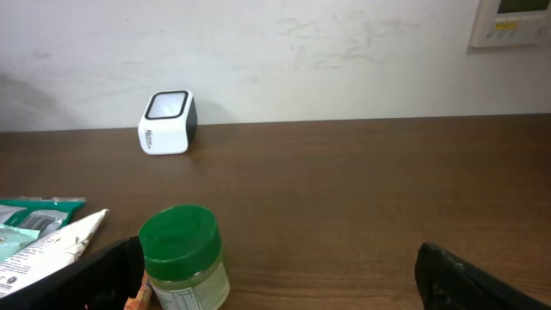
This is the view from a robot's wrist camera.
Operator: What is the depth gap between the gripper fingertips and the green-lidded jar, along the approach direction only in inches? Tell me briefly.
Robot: Close to 4.0 in.
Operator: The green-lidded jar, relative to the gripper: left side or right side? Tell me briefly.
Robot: Should be left.
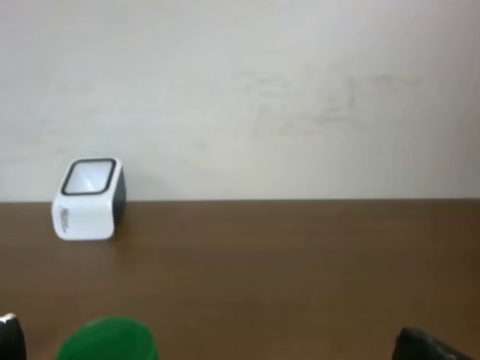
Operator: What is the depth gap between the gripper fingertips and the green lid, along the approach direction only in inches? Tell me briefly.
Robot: Close to 4.3 in.
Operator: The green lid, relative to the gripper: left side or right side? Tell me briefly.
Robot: Should be left.
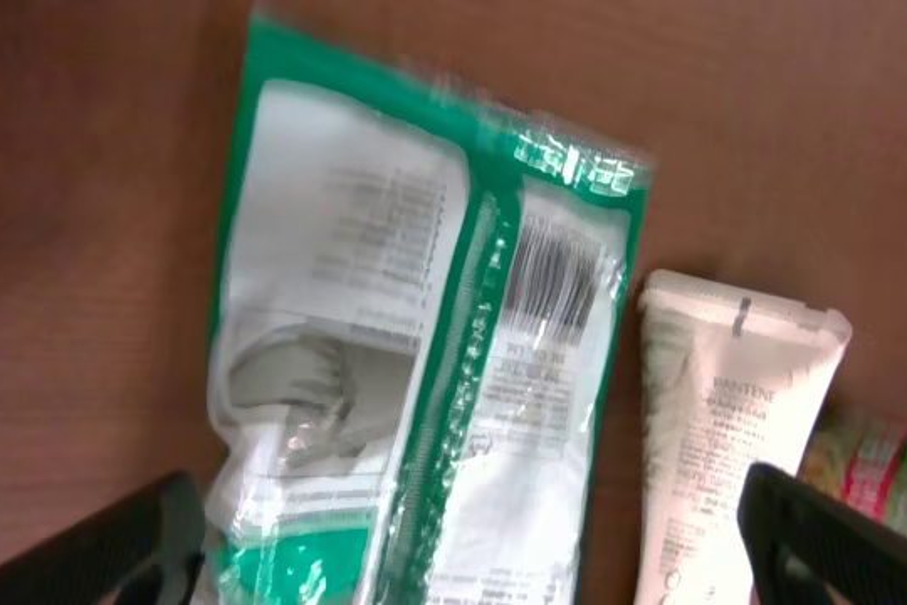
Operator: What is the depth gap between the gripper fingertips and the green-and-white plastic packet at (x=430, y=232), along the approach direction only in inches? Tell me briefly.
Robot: Close to 3.3 in.
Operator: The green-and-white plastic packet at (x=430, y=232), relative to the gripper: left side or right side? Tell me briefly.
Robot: Should be left.
